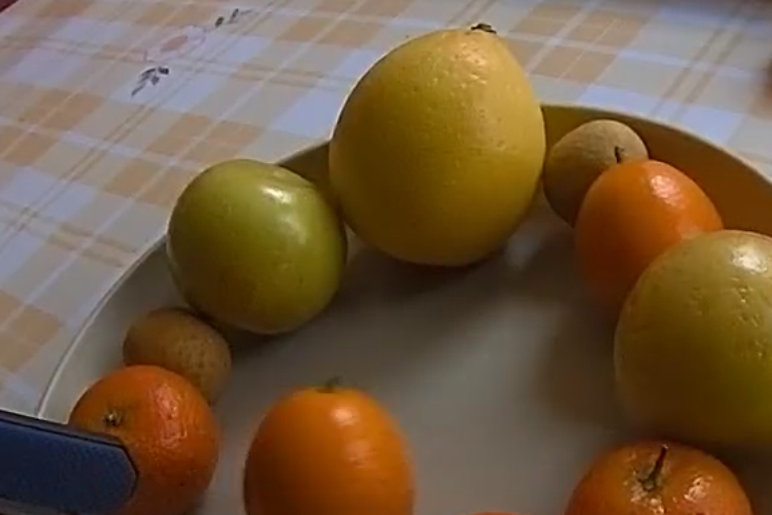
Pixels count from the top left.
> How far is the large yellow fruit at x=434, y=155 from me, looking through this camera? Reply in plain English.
The estimated depth of the large yellow fruit at x=434, y=155 from the camera is 24.0 centimetres.
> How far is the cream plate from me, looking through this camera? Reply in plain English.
The estimated depth of the cream plate from the camera is 25.0 centimetres.
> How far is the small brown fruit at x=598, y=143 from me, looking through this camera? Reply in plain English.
The estimated depth of the small brown fruit at x=598, y=143 from the camera is 25.3 centimetres.
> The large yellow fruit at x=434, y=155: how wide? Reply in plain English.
The width across the large yellow fruit at x=434, y=155 works out to 5.7 centimetres.
